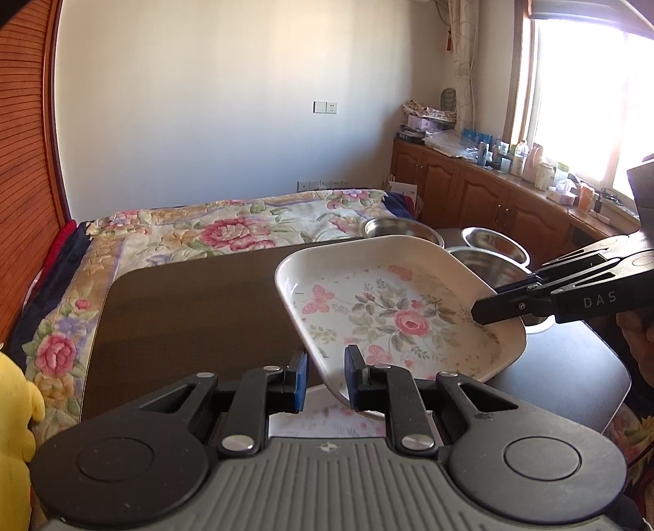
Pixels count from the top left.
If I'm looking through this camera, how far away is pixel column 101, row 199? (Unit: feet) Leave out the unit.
5.2
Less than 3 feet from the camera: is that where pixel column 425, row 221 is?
no
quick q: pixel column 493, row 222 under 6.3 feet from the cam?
yes
